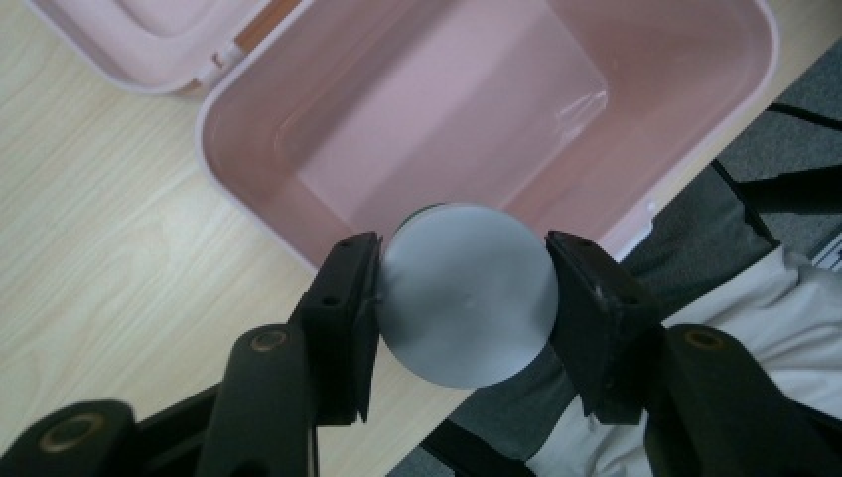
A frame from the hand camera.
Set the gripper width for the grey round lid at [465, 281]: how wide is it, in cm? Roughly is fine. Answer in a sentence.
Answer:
The width across the grey round lid at [465, 281] works out to 4 cm.
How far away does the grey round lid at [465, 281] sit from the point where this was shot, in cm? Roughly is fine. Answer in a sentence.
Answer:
Seen from the camera, the grey round lid at [465, 281] lies at a depth of 9 cm.
